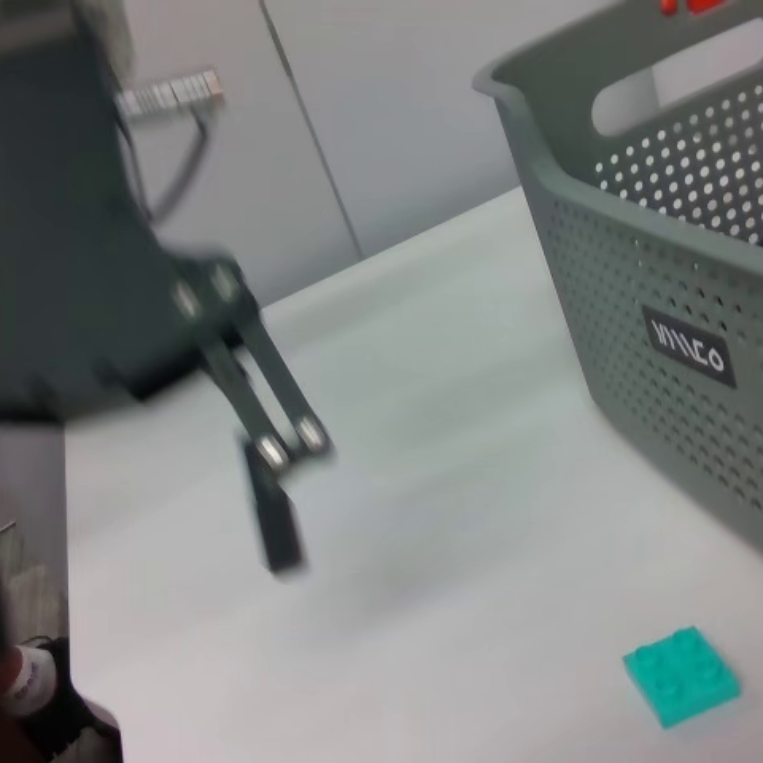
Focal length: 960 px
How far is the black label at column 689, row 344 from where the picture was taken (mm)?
370mm
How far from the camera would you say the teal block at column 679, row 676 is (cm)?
36.6cm
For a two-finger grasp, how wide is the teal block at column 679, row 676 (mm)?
33mm
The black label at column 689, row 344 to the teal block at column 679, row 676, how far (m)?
0.126m
